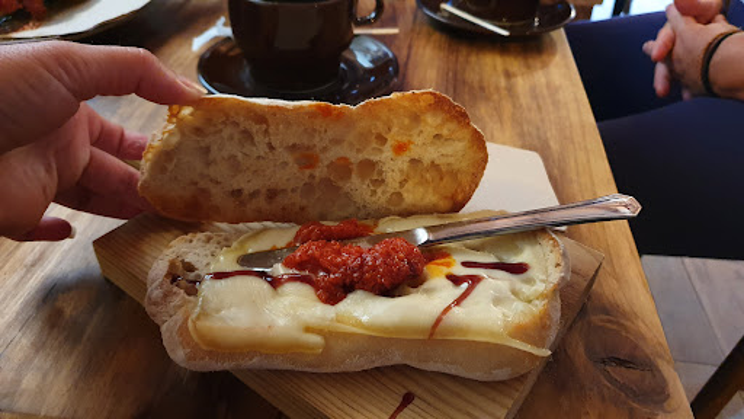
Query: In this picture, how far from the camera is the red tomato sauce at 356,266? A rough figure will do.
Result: 35 centimeters or so.
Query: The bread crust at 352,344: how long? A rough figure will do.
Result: I'd guess 18 centimeters.
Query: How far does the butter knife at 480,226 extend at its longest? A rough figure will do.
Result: around 21 centimeters
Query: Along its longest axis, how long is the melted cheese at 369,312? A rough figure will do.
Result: Estimated 16 centimeters.
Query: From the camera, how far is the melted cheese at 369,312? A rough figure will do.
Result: 34 centimeters.
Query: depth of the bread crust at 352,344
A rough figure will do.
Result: About 33 centimeters.
